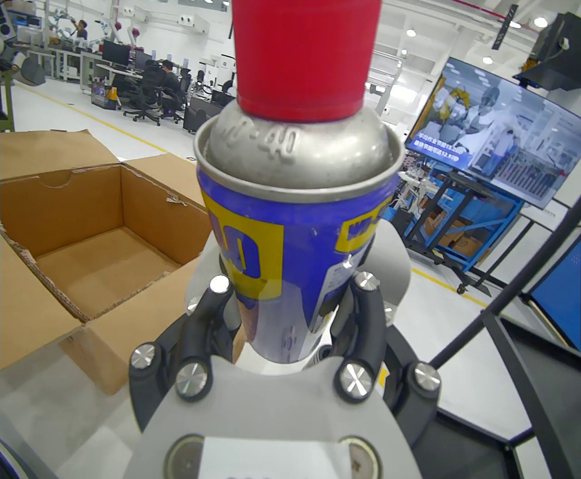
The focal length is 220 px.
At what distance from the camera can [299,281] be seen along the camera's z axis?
0.244 feet

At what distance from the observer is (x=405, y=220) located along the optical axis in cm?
242.9

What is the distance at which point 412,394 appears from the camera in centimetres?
6.2

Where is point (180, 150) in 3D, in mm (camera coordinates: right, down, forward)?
(-1438, -1137, 3010)

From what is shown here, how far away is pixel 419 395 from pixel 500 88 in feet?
8.990

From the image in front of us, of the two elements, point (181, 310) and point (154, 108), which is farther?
point (154, 108)

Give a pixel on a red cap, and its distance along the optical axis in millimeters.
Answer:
[303,58], 44 millimeters

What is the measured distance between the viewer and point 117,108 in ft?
12.276

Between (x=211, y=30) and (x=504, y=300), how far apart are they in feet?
22.240

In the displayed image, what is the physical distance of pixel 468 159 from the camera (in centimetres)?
189.2

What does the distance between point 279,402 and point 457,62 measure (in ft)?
8.983

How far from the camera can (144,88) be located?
3.587 metres

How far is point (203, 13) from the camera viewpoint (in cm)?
462.7

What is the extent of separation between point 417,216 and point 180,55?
6212 mm

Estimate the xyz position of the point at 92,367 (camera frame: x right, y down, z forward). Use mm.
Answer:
(-212, 151, 226)

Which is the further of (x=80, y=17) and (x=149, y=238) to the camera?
(x=80, y=17)

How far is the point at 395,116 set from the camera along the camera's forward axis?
481.5 centimetres
